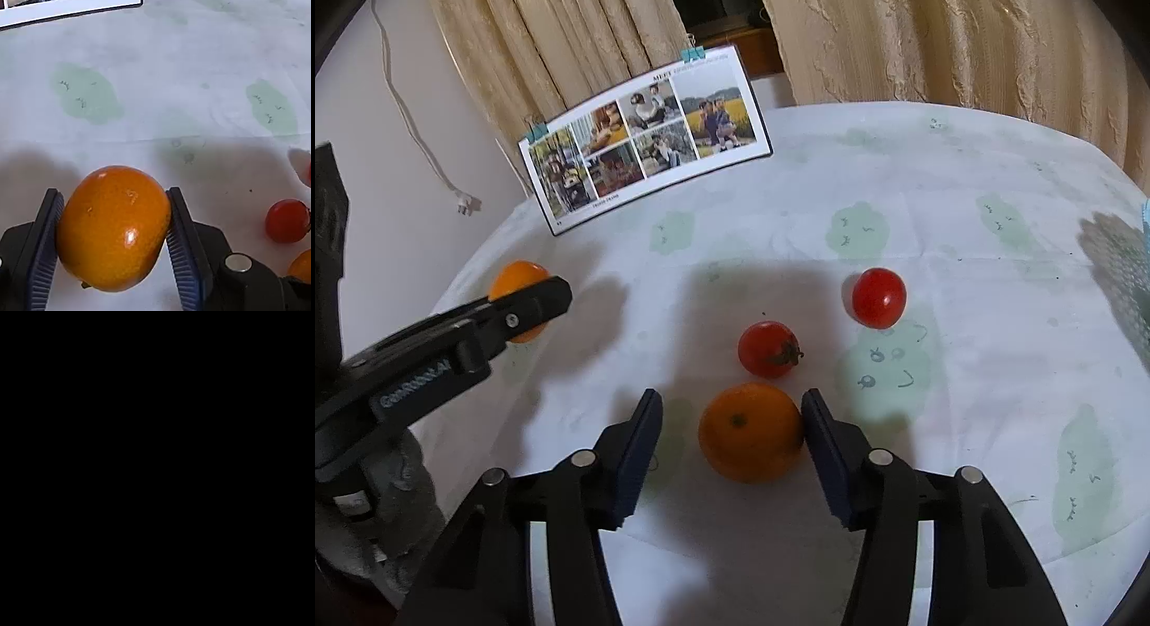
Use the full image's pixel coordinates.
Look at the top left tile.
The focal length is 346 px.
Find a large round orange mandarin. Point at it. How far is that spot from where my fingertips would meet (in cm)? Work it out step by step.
Where the fingertips would meet: at (112, 199), depth ≈ 13.1 cm
Large round orange mandarin: at (114, 227), depth ≈ 9.3 cm
Forward = object depth − fingertip depth = 9.3 − 13.1 = -3.8 cm
Right of the fingertips ≈ 0.1 cm
Down from the fingertips ≈ -0.2 cm
Straight-line distance = √(forward² + right² + down²) = √((-3.8)² + 0.1² + (-0.2)²) = 3.8 cm
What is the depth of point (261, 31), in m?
0.36
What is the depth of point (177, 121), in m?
0.24
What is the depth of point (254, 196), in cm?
20.1
